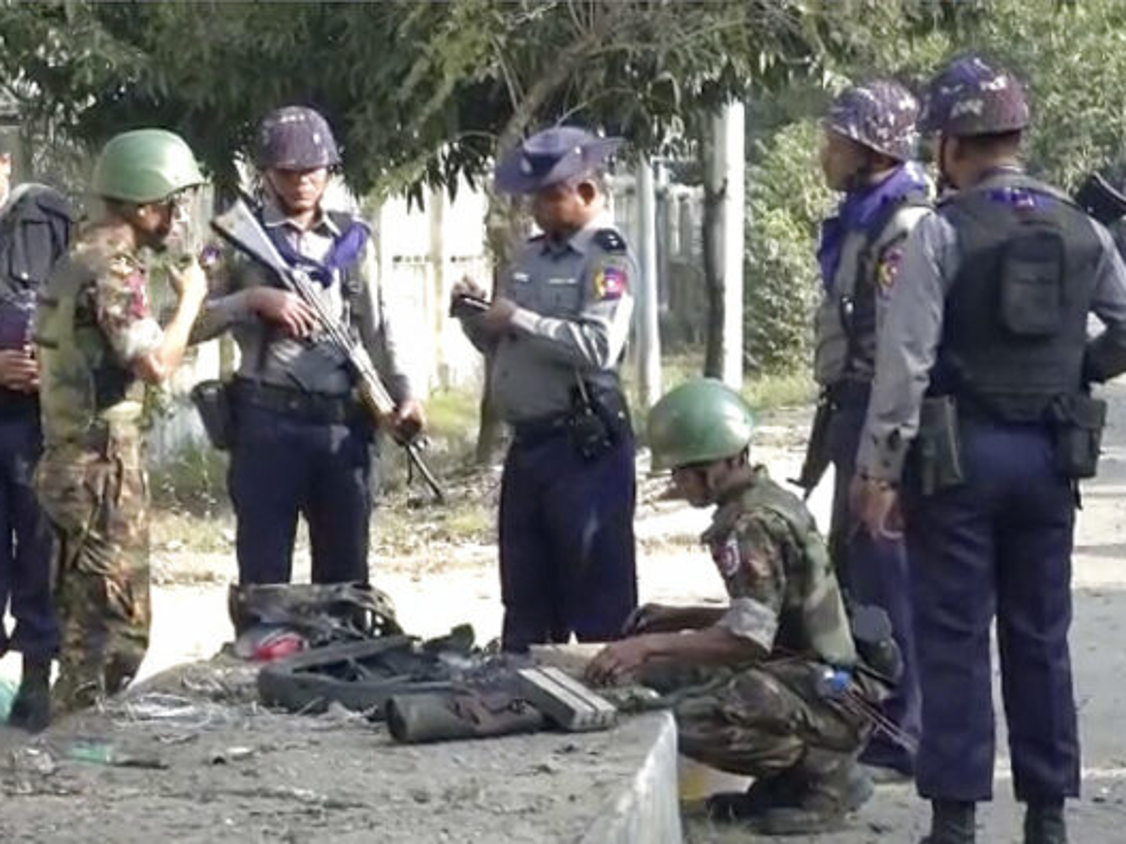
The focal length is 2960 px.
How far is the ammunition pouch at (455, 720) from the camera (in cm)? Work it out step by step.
Edge pixels: (384, 722), (539, 711)
Physical size ≈ 32.9 cm
Size in the image = √((539 − 384)² + (722 − 711)²) = 155 px
Distance from the camera = focal length × physical size ÷ size in the image = 2960 × 32.9 ÷ 155 = 628.3 cm
